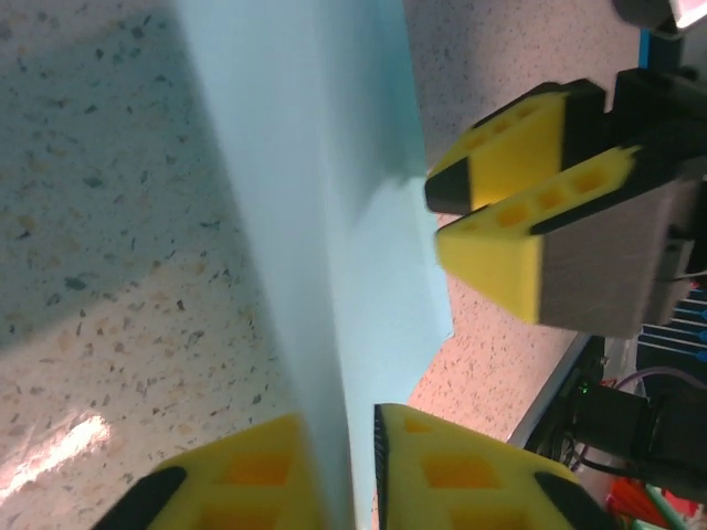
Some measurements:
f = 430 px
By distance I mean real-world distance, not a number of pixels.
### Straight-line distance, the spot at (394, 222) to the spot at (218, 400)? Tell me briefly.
It's about 10.8 cm.

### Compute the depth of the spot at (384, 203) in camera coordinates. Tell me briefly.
It's about 19.3 cm away.

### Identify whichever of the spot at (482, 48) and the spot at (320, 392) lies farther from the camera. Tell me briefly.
The spot at (482, 48).

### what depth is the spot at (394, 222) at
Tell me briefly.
I'd say 20.1 cm.

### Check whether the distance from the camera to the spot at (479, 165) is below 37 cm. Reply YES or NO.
YES.

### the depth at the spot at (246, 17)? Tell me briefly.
13.3 cm.

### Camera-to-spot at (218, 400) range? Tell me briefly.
Somewhere near 14.5 cm.

